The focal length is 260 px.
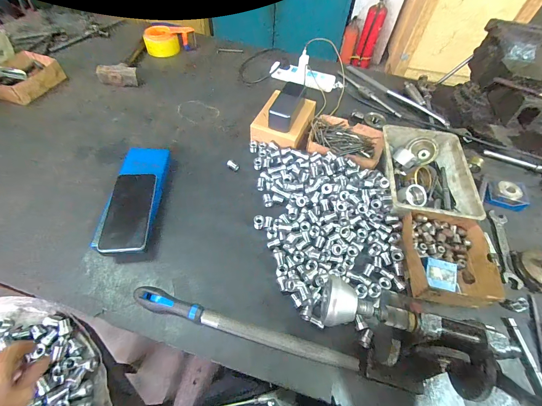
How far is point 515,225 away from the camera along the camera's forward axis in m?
0.577

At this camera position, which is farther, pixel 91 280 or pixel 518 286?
pixel 518 286

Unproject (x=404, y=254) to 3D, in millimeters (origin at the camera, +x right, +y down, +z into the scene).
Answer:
(256, 99, 504)

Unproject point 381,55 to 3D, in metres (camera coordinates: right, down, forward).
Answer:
(0.891, -1.185, 2.110)

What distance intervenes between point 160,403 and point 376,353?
0.753 metres

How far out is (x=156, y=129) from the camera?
2.242 ft

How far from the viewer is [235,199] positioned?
57.1 cm

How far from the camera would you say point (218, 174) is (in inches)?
23.64

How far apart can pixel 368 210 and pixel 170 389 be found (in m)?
0.839

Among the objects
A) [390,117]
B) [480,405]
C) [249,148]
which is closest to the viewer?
[480,405]

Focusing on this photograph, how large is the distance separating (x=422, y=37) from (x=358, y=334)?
1.962m

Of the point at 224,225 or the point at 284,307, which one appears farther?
the point at 224,225

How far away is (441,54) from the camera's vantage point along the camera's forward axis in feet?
5.597

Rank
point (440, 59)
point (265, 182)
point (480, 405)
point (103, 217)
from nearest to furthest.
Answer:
1. point (480, 405)
2. point (103, 217)
3. point (265, 182)
4. point (440, 59)

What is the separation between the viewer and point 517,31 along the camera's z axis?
72.3cm

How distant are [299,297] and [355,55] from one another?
2.153 m

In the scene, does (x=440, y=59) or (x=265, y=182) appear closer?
(x=265, y=182)

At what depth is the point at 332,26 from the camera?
194.0cm

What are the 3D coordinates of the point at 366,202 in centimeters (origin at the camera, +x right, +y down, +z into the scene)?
(19.6, -0.1, 54.1)

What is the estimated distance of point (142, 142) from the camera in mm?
652

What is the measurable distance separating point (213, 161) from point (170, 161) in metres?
0.094

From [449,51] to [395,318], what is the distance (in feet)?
6.732

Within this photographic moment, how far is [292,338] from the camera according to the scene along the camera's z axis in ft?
1.352
